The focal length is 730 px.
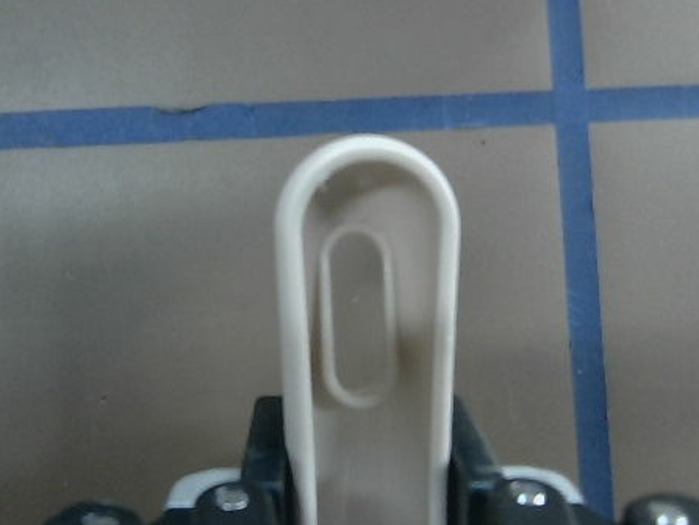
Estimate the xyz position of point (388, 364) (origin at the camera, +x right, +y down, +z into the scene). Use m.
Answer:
(0.008, 0.022, 0.155)

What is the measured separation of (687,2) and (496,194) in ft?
0.27

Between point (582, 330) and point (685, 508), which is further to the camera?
point (582, 330)

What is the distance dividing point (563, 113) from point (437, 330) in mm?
103

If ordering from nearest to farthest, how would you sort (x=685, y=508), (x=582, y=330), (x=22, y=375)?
1. (x=685, y=508)
2. (x=22, y=375)
3. (x=582, y=330)

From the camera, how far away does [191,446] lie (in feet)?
0.66

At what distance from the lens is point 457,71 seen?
0.21 metres

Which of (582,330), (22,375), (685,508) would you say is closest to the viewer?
(685,508)

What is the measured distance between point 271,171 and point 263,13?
44 mm

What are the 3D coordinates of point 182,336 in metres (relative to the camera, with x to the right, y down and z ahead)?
(-0.046, 0.020, 0.199)

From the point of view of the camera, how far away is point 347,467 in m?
0.16

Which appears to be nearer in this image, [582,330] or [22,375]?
[22,375]

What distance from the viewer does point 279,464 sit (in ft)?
0.41

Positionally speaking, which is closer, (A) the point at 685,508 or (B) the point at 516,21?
(A) the point at 685,508

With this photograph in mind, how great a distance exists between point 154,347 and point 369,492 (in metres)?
0.08

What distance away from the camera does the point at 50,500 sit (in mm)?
195

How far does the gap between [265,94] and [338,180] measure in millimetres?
78

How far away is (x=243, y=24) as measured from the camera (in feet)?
0.66

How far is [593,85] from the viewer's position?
215mm

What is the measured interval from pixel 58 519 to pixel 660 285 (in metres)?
0.18

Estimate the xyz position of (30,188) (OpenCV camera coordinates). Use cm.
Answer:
(-8.7, -2.0, 19.4)

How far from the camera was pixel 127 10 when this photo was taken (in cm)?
19.7

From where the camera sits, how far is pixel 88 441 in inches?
7.72
